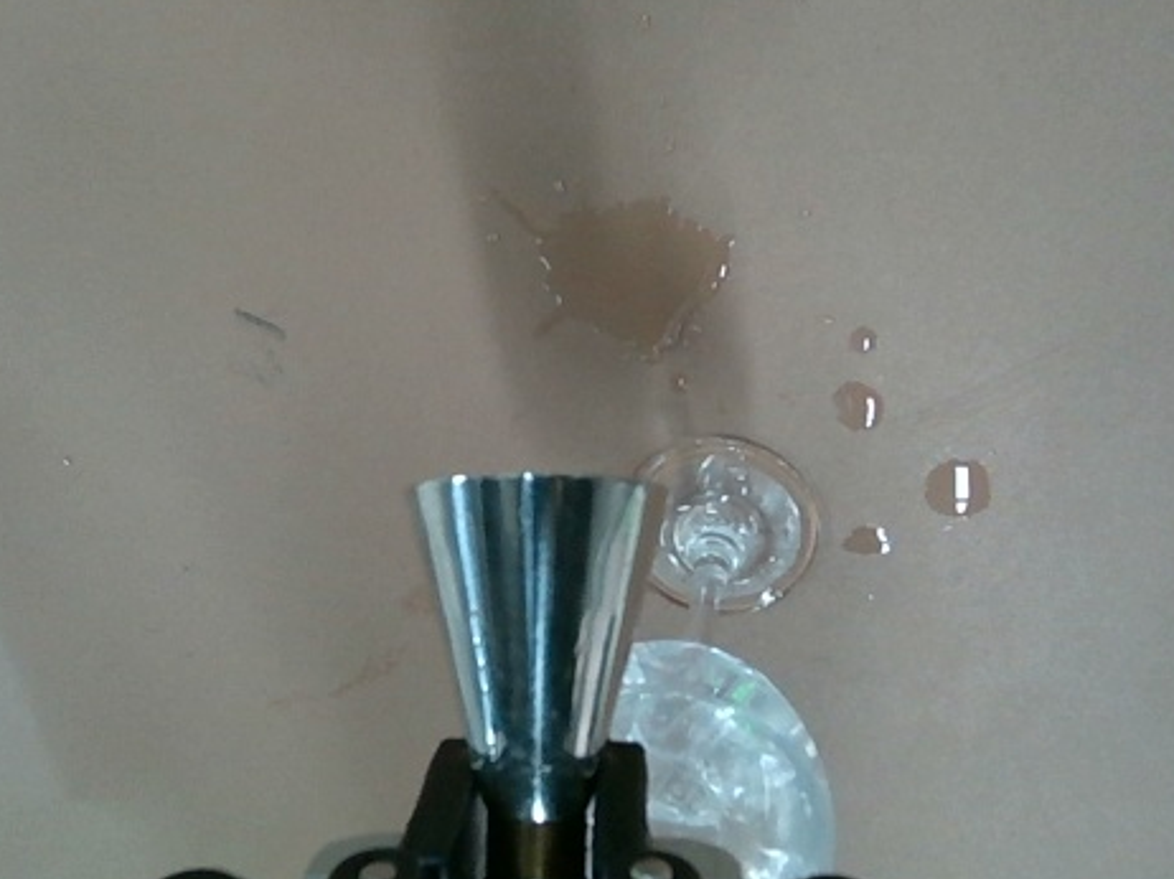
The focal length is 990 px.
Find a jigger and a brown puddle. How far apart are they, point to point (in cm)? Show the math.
Jigger: pixel (527, 605), depth: about 13.6 cm
Brown puddle: pixel (628, 270), depth: about 31.5 cm
Gap in the image plane: about 8.4 cm
Depth gap = 31.5 - 13.6 = 17.9 cm
Distance = sqrt(gap in the image plane^2 + depth gap^2) = sqrt(8.4^2 + 17.9^2) = 19.8 cm
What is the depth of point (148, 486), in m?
0.392
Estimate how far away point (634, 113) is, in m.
0.294
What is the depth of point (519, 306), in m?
0.328
